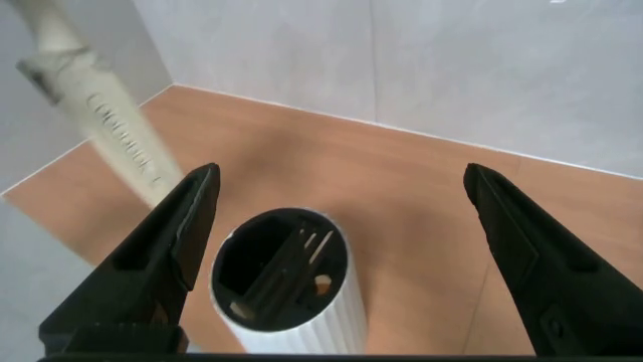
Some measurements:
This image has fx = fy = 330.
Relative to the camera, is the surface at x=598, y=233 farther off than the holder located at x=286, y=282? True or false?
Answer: True.
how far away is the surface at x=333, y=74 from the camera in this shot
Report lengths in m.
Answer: Approximately 0.778 metres.
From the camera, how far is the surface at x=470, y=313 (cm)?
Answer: Looks like 44.8 centimetres.
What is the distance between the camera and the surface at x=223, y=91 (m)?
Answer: 1.061 metres.
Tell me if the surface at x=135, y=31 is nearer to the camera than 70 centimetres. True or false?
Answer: False.
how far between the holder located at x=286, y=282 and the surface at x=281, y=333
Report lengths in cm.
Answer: Just about 4.9 centimetres.
